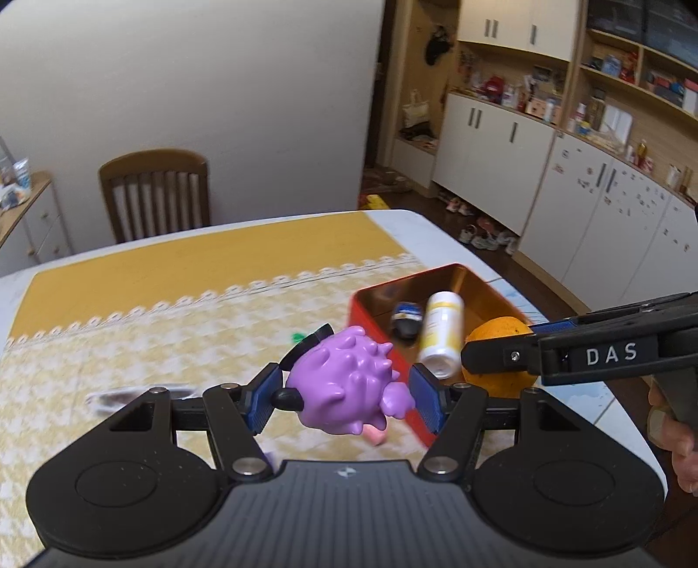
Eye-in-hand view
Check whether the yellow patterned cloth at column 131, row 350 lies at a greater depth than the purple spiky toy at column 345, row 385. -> Yes.
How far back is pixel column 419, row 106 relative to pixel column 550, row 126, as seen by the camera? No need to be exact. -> 121 cm.
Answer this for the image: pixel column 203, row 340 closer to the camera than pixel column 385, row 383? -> No.
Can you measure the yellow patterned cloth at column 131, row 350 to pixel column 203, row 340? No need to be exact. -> 10 cm.
